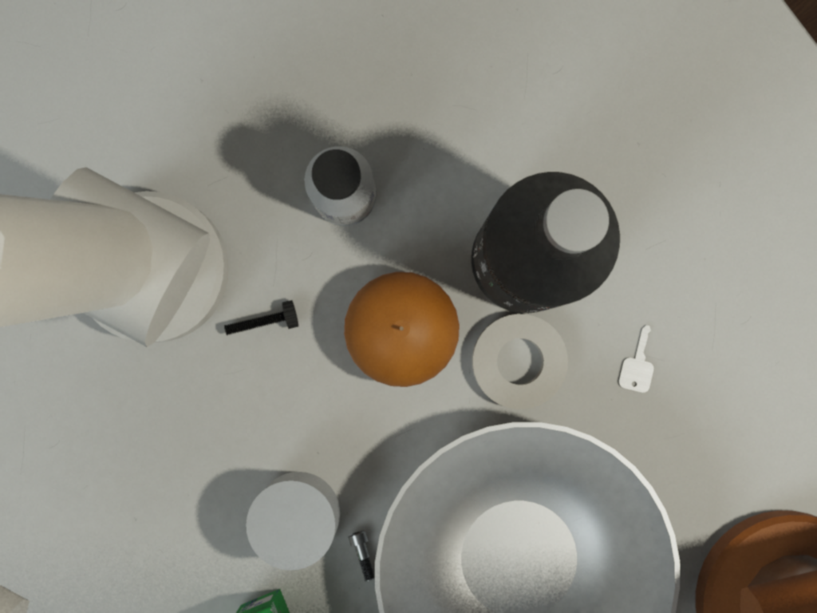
Which is farther from the spot the photo was taken from, point (444, 492) or the bottle @ (546, 243)? Tell me briefly.
It would be point (444, 492).
Which is farther from the spot the photo was taken from, point (617, 239) or point (98, 585)? Tell me briefly.
It would be point (98, 585).
How distant is the bottle @ (546, 243) from the bolt @ (266, 320)? Tell me briefly.
Estimated: 306 mm.
depth of the bolt @ (266, 320)
Tell me briefly.
The camera is 966 mm from the bolt @ (266, 320).
What distance separates point (444, 492) from point (617, 239)? Tell me briefly.
About 250 mm, straight-line.
